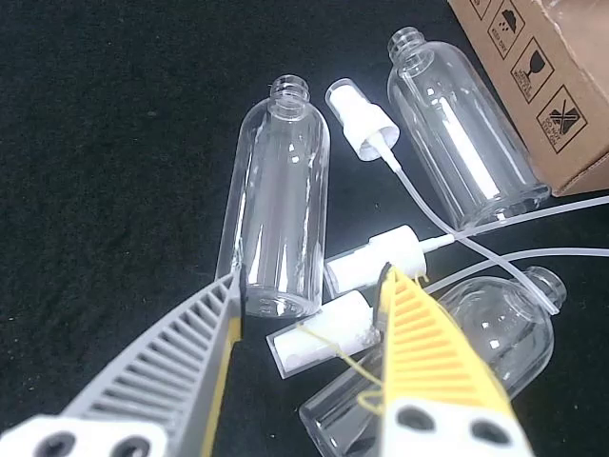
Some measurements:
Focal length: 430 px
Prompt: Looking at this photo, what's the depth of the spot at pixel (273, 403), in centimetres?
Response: 17.6 cm

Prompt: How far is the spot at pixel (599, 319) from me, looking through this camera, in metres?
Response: 0.195 m

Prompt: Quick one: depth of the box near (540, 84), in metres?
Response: 0.217 m

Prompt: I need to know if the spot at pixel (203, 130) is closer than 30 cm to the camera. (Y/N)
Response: Y

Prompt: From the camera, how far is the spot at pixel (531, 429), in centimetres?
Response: 17.3 cm

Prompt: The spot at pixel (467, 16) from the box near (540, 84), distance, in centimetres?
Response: 8.0 cm

